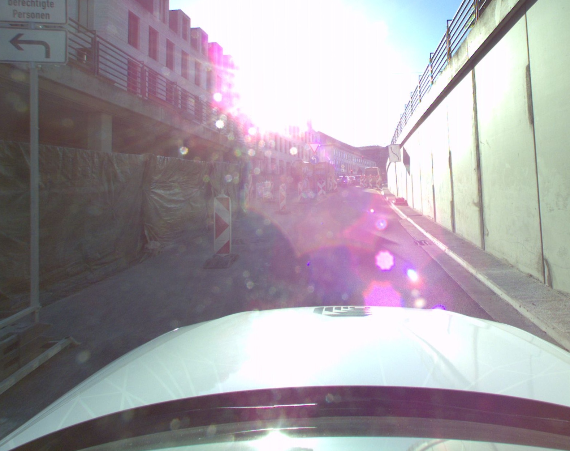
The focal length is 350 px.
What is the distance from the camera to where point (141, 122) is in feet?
36.2

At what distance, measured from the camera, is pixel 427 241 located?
7694mm

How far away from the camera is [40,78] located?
747 centimetres

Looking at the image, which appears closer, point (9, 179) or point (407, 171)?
point (9, 179)

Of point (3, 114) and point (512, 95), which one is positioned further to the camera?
point (3, 114)

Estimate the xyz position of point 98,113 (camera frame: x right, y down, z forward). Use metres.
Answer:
(-4.76, -2.93, 9.62)

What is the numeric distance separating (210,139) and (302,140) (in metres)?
59.4

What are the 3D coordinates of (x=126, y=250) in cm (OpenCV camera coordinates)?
(-276, 38, 695)

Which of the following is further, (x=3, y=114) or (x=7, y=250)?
(x=3, y=114)

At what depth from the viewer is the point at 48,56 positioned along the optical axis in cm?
328

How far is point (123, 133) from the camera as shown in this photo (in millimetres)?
13475

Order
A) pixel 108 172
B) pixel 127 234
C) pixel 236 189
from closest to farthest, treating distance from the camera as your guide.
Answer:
pixel 108 172 < pixel 127 234 < pixel 236 189

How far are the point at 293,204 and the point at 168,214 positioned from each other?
444 inches

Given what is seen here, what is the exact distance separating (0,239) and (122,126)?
852 centimetres

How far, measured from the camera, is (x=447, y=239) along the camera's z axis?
288 inches

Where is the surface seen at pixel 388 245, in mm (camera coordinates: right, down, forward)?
(2300, 426, 7522)

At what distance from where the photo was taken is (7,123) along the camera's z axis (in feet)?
37.6

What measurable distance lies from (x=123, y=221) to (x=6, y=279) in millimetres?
2202

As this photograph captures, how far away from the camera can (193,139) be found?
566 inches

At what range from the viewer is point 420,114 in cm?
1049

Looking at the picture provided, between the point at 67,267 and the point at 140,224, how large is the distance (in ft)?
5.95

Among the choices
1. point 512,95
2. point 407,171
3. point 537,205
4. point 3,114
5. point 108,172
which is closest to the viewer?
point 537,205

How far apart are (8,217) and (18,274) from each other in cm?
71
